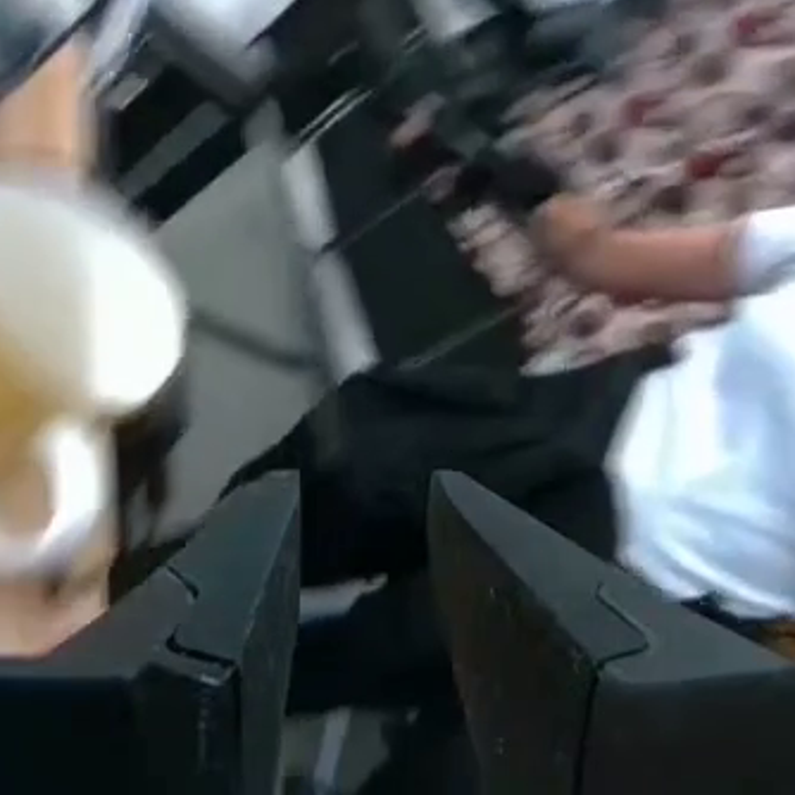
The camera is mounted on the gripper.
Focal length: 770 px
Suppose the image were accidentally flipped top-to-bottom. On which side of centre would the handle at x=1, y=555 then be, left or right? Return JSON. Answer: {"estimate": "left"}
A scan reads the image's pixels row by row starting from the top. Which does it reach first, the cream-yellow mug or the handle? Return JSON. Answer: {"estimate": "the cream-yellow mug"}
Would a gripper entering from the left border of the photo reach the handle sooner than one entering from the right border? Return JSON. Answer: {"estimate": "yes"}
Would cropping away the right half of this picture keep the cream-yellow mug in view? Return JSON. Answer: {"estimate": "yes"}
